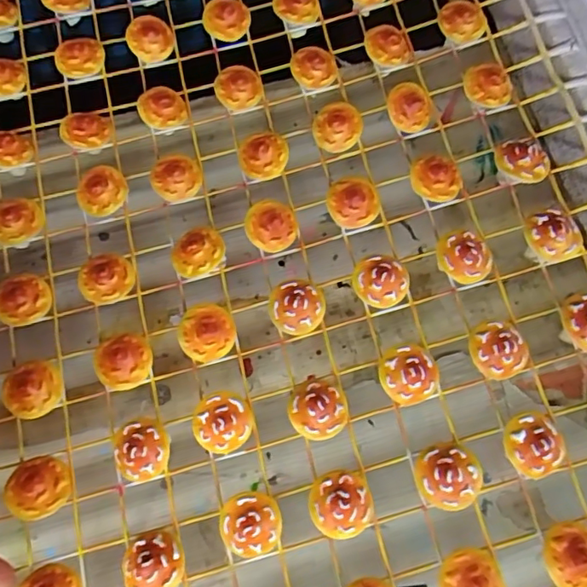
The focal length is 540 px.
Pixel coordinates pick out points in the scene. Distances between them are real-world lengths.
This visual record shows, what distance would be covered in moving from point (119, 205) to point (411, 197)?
0.121m

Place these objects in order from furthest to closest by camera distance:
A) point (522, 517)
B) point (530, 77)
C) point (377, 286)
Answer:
point (530, 77) > point (522, 517) > point (377, 286)

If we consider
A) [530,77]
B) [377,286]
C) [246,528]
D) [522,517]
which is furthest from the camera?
[530,77]

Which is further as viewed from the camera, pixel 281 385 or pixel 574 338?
pixel 281 385

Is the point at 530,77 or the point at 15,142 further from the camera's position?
the point at 530,77

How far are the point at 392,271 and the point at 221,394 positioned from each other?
72 mm

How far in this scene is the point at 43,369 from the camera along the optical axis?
7.32 inches

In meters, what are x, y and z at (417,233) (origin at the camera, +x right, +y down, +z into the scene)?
(0.054, -0.026, 0.232)

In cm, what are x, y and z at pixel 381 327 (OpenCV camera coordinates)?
(3.7, 1.4, 22.4)

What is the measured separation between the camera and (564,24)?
8.47 inches

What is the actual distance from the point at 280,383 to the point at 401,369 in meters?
0.060

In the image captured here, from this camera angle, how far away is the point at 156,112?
8.41 inches

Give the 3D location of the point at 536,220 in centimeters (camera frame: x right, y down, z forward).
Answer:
(8.5, -2.6, 18.8)

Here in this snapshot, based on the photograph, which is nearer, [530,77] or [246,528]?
[246,528]

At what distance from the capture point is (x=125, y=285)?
196 millimetres

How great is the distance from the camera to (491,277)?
0.628 ft

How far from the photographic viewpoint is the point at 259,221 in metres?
0.196

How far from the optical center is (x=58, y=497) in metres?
0.175

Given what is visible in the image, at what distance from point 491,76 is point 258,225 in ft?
0.348

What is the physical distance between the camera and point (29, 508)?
0.562 feet

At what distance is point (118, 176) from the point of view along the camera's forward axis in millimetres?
206
